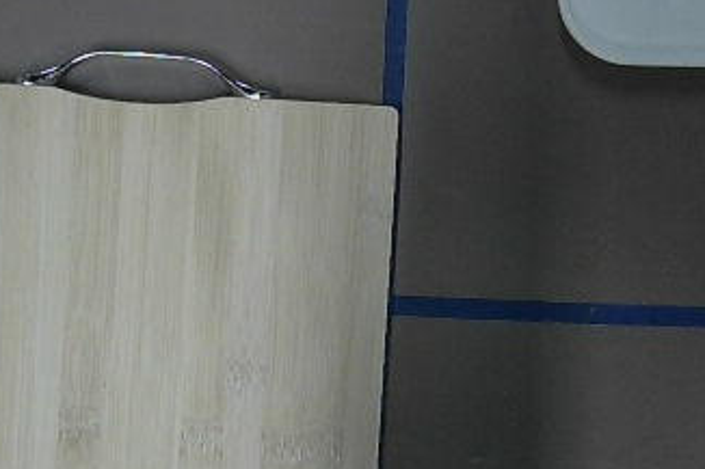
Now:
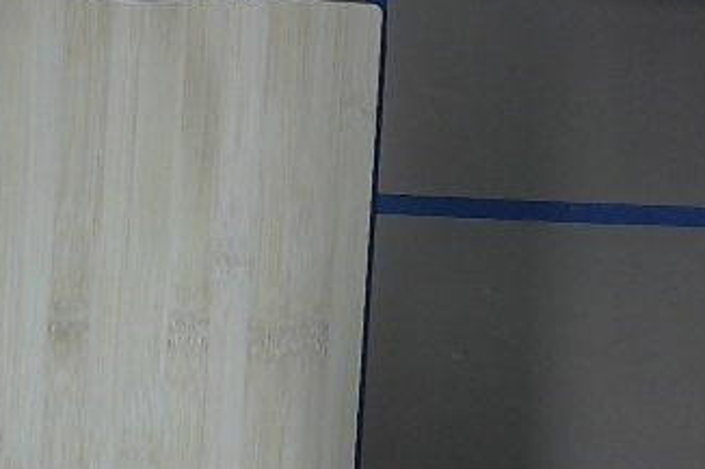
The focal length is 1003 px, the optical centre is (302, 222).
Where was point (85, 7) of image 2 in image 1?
[96, 111]
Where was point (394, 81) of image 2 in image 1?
[410, 182]
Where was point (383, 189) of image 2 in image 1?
[400, 291]
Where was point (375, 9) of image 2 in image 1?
[390, 111]
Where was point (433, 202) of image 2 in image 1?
[450, 304]
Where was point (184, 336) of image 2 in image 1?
[197, 443]
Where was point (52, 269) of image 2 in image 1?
[63, 375]
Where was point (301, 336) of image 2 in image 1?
[316, 442]
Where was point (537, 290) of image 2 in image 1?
[556, 394]
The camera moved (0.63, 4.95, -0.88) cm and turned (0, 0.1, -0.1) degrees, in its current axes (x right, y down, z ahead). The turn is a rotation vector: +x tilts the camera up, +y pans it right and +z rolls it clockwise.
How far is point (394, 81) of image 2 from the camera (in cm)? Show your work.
Same point in image 1: (410, 182)
Lens distortion: small
Without the rotation = (410, 182) rotated by (0, -0.1, 0.1) degrees = (408, 182)
Parallax in y = 182 - 81 = 101 px
Pixels from centre = 182 - 222 = -40 px
Depth = (focal length * move down - pixels from centre * move ahead) / parallax = (1003 * 4.95 - (-40) * (-0.88)) / 101 = (4964.85 - 35.2) / 101 = 4929.65 / 101 = 48.8 cm
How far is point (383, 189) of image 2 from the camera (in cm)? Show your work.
Same point in image 1: (400, 291)
Lens distortion: small
Without the rotation = (400, 291) rotated by (0, -0.1, 0.1) degrees = (398, 291)
Parallax in y = 291 - 189 = 102 px
Pixels from centre = 291 - 222 = 69 px
Depth = (focal length * move down - pixels from centre * move ahead) / parallax = (1003 * 4.95 - 69 * (-0.88)) / 102 = (4964.85 - (-60.72)) / 102 = 5025.57 / 102 = 49.3 cm
